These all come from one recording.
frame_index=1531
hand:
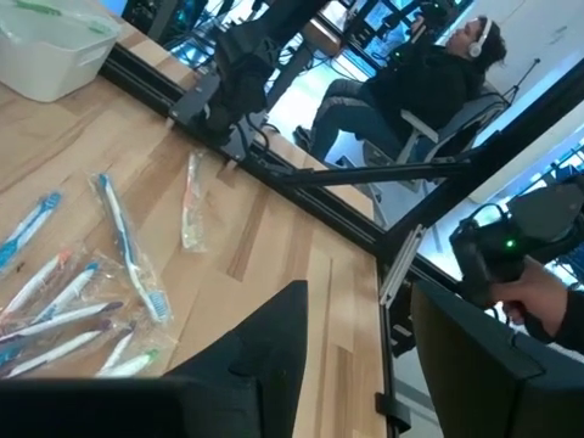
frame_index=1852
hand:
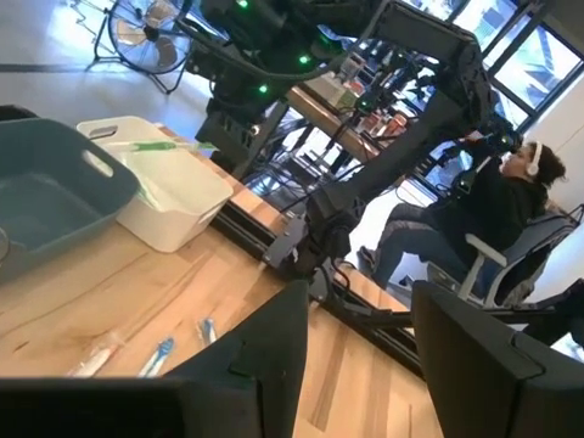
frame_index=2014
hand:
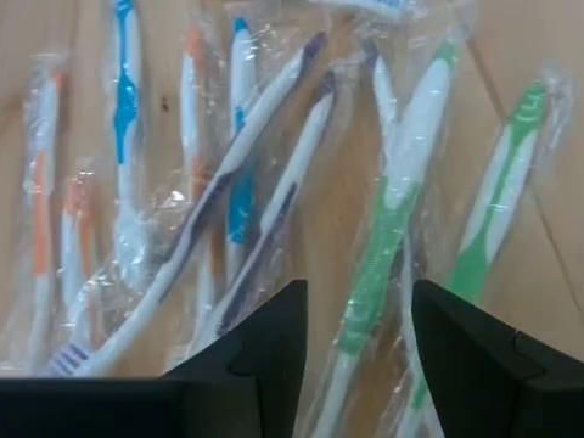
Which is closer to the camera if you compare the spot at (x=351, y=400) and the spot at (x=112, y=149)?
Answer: The spot at (x=351, y=400).
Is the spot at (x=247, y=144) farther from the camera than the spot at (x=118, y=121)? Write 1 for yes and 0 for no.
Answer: 0
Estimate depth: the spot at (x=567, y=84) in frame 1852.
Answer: 3.52 meters.
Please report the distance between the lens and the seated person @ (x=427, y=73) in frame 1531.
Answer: 1.87 meters.
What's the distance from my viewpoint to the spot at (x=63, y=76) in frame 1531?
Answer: 0.47 meters.
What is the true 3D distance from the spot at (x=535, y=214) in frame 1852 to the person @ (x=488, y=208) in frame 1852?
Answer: 0.24 meters.
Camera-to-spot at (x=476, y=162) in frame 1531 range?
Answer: 0.58 meters.
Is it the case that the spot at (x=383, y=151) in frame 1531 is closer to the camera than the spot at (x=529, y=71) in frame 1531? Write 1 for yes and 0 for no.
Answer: 1
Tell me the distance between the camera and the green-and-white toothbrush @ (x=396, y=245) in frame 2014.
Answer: 0.14 meters.
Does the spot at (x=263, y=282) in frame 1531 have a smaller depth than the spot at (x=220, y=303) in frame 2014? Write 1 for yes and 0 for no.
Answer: 0
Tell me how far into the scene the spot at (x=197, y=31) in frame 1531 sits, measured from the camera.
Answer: 2.43 meters.
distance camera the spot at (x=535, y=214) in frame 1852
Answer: 1.85 meters.
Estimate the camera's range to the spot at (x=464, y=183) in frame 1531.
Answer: 0.60 meters.
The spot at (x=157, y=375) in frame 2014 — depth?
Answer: 0.15 meters.
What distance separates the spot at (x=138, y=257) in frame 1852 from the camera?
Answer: 0.53 meters.
